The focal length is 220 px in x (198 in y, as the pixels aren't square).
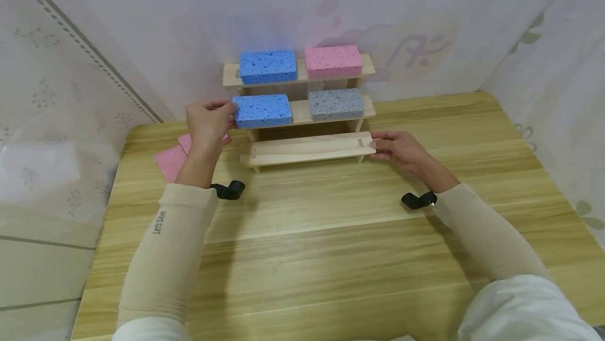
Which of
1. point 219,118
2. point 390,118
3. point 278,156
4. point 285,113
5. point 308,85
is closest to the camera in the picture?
point 219,118

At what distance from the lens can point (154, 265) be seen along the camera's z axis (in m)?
0.260

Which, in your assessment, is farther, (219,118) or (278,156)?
(278,156)

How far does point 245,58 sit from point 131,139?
378mm

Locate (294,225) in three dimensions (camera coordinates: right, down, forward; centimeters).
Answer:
(-3.0, 12.9, 46.6)

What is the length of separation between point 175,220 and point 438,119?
0.642 meters

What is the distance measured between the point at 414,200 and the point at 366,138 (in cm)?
18.1

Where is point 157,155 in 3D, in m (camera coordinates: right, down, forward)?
(-0.352, -0.038, 0.514)

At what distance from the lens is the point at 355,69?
0.417 m

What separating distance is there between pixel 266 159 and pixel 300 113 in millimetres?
133

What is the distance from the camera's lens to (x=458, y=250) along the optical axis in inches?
17.33

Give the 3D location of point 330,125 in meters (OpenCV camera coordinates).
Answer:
(0.056, -0.130, 0.582)

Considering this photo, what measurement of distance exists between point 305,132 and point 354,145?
0.463 feet

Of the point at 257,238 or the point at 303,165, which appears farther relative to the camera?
the point at 303,165

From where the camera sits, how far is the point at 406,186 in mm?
509

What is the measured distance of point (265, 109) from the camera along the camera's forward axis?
1.395ft

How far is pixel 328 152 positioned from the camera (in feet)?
1.611

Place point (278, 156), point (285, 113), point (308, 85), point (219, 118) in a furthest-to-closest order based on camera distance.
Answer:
point (308, 85)
point (278, 156)
point (285, 113)
point (219, 118)

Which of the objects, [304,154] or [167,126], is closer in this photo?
[304,154]

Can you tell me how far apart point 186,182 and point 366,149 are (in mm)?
359

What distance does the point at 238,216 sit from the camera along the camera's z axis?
465 mm

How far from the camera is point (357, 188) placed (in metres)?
0.502

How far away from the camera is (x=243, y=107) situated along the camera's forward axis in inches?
16.50
